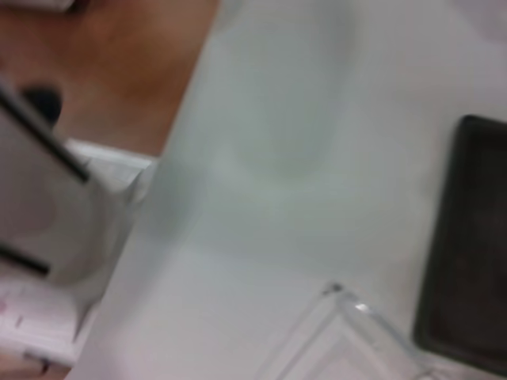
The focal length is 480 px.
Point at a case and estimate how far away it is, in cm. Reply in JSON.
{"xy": [467, 253], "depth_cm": 29.9}
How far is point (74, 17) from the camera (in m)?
1.400
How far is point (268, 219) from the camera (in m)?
0.313
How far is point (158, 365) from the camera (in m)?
0.286
